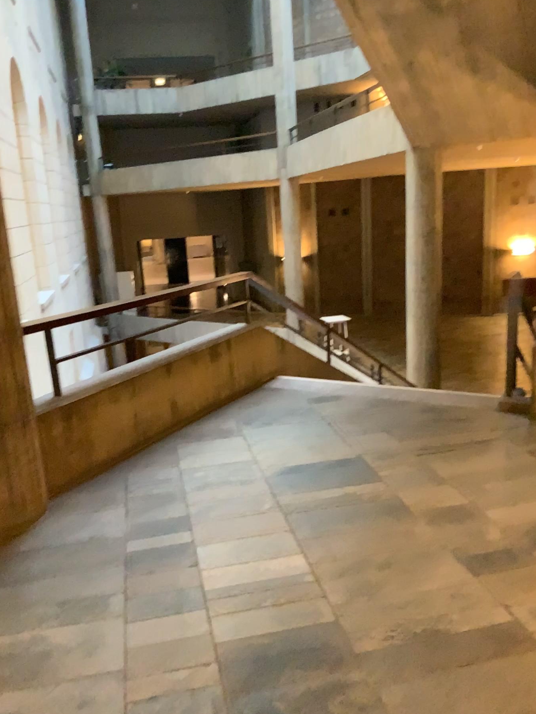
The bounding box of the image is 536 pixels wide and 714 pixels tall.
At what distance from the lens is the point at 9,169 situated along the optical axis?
3917mm

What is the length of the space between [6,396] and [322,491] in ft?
5.40

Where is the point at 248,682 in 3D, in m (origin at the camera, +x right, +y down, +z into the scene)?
(-0.06, 1.04, 2.03)

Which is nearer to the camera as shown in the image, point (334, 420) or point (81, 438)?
point (81, 438)

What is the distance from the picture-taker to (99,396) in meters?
3.78

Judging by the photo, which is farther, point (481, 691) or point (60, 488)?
point (60, 488)

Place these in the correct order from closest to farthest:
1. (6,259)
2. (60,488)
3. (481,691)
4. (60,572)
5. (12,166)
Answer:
1. (481,691)
2. (60,572)
3. (6,259)
4. (60,488)
5. (12,166)

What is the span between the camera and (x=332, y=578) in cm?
258

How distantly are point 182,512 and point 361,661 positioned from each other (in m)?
1.32

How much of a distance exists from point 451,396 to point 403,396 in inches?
14.1

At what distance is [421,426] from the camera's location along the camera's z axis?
4.21 m

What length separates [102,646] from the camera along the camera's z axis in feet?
7.31

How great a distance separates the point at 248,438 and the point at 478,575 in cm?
191

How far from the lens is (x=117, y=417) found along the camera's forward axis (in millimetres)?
3913

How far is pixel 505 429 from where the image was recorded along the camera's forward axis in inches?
160

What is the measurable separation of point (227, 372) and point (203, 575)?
2.44 m

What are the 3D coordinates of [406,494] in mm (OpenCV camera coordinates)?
(709, 705, 3247)

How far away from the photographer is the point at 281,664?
210 cm

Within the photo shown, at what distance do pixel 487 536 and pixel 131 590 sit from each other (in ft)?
5.04

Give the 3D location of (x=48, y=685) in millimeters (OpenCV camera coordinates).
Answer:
(-711, 1065, 2053)

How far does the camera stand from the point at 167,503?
328 cm

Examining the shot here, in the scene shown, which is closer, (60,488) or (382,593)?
(382,593)

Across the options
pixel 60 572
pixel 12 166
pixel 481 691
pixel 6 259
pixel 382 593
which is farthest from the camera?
pixel 12 166
